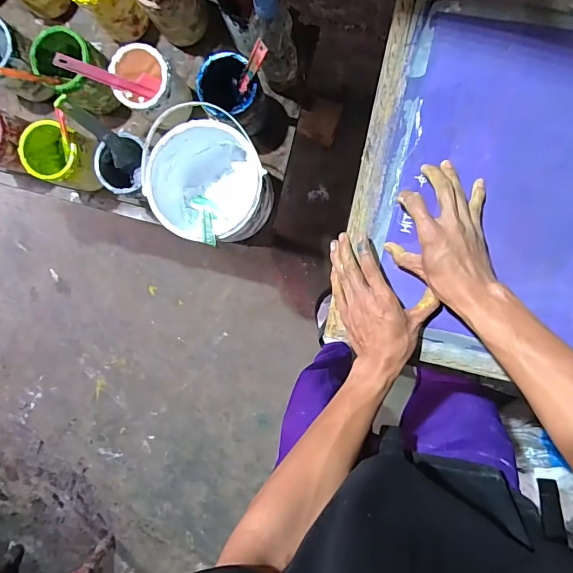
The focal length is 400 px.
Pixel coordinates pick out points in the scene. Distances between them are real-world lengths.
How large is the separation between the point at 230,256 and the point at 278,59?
0.79 m

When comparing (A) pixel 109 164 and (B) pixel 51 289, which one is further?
(B) pixel 51 289

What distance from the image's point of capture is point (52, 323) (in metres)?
1.51

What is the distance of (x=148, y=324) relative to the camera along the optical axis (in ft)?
4.77

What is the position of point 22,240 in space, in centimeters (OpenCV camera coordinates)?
(-98.7, -17.1, 151.7)

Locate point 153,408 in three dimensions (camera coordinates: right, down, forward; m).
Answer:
(-0.491, 0.450, 1.496)

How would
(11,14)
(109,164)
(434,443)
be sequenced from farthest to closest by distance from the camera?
1. (11,14)
2. (109,164)
3. (434,443)

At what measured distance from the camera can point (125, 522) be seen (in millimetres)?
1691

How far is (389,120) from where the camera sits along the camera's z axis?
494mm

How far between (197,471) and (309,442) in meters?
1.30

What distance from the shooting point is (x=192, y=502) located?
5.103 feet

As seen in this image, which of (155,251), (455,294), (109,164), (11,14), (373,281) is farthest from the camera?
(155,251)

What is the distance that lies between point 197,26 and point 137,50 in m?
0.14

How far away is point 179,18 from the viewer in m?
0.72

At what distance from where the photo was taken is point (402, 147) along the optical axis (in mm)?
497

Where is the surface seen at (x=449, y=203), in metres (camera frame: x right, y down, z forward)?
(0.176, -0.089, 0.437)

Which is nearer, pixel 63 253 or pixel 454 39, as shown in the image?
pixel 454 39

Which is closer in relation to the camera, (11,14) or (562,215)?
(562,215)

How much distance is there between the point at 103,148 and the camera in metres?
0.71

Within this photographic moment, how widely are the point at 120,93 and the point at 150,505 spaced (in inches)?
58.18

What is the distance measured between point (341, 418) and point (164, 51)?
0.79 m

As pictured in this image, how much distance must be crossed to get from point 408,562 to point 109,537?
72.92 inches

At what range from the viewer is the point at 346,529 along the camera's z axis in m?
0.28
